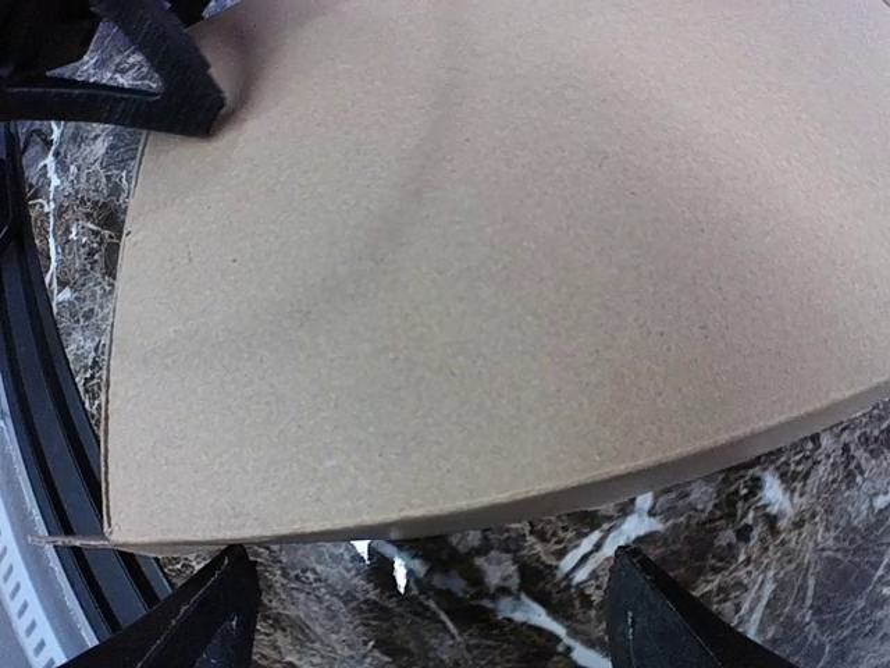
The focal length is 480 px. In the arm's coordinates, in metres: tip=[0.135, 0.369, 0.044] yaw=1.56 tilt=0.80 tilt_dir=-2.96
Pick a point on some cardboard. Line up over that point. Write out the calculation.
Cardboard: at (495, 260)
Where the gripper would land: (459, 557)
Error right in the image ≈ 0.018 m
Error up in the image ≈ 0.057 m
Image right, in the arm's axes = (cos(yaw), sin(yaw)) = (cos(1.56), sin(1.56)) = (0.011, 1.000)
Image up, in the arm's axes = (-sin(yaw), cos(yaw)) = (-1.000, 0.011)
Move = error right * image right + error up * image up = 0.018 * (0.011, 1.000) + 0.057 * (-1.000, 0.011) = (-0.057, 0.019) m
Target = tip + move = (0.135, 0.369) + (-0.057, 0.019) = (0.078, 0.388) m
Distance to move = sqrt((-0.057)^2 + 0.019^2) = 0.060 m
Lined up before moving (within 0.02 m)? 0.060 >= 0.02, so no
